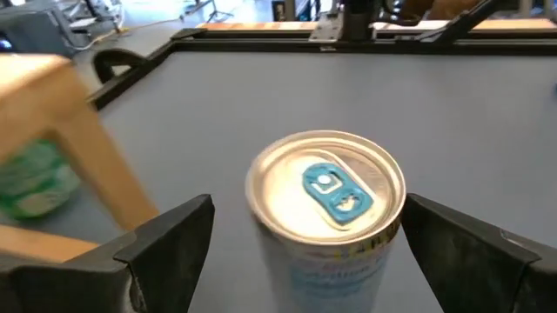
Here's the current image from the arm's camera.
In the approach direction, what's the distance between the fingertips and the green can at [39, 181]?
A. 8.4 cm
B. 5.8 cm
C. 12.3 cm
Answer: C.
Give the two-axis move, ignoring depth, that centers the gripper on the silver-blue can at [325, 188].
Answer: Right 0.6 cm, up 1.2 cm
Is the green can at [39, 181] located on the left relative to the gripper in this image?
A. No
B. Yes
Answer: B.
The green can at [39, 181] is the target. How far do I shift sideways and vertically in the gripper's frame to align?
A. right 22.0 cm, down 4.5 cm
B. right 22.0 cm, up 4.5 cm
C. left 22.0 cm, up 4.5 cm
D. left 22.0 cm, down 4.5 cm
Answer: D.
